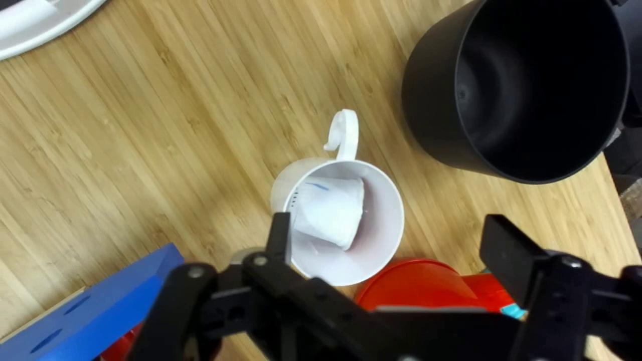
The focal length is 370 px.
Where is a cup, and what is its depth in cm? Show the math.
Pixel: (330, 208)
Endpoints: (315, 236), (340, 179)
Size in pixels = √((340 - 315)² + (236 - 179)²) = 62 px
Physical size ≈ 4.1 cm
Distance = focal length × physical size / size in pixels = 370 × 4.1 / 62 = 24.5 cm
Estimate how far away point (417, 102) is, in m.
0.253
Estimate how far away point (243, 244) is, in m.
0.279
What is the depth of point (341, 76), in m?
0.281
